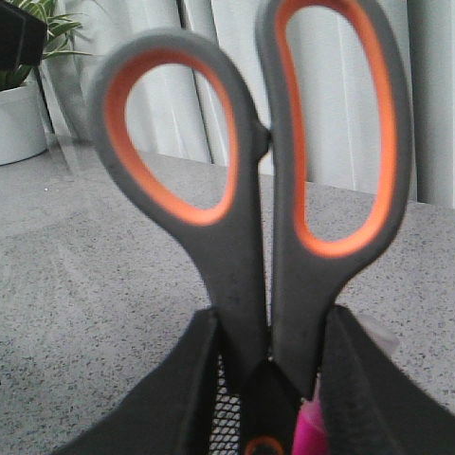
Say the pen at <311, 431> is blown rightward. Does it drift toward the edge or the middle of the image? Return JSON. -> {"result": "the edge"}
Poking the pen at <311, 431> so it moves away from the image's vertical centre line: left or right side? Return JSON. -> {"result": "left"}
